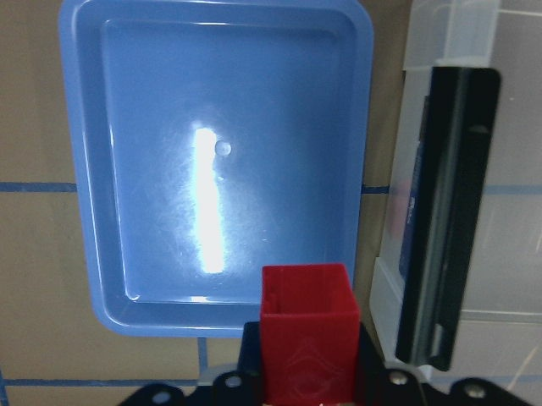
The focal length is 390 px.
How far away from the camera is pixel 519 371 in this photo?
1.511ft

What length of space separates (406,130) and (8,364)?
50.4 centimetres

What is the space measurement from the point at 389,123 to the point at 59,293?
38.5 cm

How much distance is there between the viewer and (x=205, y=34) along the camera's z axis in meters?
0.35

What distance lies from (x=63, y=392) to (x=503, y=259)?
1.704ft

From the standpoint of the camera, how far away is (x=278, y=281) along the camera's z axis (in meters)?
0.14

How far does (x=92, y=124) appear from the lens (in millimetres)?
355

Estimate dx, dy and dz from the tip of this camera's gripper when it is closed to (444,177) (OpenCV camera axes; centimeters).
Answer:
(7.7, -7.2, 4.6)

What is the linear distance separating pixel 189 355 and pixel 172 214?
0.17 m

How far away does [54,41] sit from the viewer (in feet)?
1.15

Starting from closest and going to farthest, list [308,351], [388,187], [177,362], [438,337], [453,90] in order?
[308,351]
[453,90]
[438,337]
[388,187]
[177,362]

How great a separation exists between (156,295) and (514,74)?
418mm

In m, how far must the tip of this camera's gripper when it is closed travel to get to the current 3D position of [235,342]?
0.30

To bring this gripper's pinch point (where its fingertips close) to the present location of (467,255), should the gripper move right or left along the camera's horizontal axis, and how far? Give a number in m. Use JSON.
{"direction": "right", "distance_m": 0.095}

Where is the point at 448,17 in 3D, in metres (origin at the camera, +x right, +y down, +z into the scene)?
(0.108, -0.116, 0.242)

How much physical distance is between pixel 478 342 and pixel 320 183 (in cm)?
26.4

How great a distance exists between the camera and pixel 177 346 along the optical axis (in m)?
0.44

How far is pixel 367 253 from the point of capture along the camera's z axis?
41.5 cm

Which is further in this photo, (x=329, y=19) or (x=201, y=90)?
(x=201, y=90)

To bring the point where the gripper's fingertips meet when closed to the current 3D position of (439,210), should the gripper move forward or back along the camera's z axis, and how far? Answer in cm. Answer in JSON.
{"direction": "forward", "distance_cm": 5.1}

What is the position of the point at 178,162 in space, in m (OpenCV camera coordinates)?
(-0.093, -0.041, 0.383)

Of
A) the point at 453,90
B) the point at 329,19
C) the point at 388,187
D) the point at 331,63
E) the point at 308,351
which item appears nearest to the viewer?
the point at 308,351

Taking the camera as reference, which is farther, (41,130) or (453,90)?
(41,130)

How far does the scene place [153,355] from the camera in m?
0.45

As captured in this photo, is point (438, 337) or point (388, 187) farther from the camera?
point (388, 187)

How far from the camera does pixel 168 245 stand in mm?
407

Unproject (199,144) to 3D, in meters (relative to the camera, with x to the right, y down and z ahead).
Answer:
(-0.071, -0.058, 0.378)
